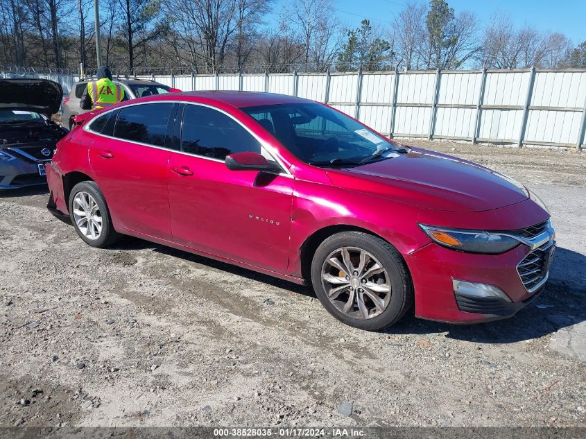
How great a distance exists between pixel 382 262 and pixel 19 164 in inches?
250

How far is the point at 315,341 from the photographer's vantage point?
342 cm

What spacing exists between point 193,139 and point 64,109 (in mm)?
10382

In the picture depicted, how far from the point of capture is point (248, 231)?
3.89 metres

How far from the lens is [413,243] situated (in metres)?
3.15

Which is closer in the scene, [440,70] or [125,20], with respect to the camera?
[440,70]

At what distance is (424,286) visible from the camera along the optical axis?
10.5ft

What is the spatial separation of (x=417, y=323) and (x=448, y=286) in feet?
2.21

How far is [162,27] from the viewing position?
45.8 meters

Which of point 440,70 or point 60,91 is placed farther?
point 440,70

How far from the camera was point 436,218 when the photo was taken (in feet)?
10.3

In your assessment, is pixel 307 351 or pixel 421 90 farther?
pixel 421 90

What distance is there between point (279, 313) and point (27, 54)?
57730mm

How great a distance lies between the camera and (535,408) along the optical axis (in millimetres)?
2701

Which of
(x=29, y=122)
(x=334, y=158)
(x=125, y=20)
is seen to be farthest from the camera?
(x=125, y=20)

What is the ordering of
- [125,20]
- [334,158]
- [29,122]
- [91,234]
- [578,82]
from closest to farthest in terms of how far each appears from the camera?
[334,158] < [91,234] < [29,122] < [578,82] < [125,20]

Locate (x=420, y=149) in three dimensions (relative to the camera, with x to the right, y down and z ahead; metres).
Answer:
(1.31, -0.72, 4.89)

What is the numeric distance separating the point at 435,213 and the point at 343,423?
144 cm

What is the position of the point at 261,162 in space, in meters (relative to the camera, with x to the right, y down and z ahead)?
(-0.25, -0.44, 3.67)

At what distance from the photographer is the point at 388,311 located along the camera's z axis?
11.0 ft

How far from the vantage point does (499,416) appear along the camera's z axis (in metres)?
2.63

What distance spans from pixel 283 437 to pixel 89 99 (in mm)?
8829

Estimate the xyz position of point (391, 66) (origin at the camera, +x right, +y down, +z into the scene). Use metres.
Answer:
(3.95, -6.14, 19.14)
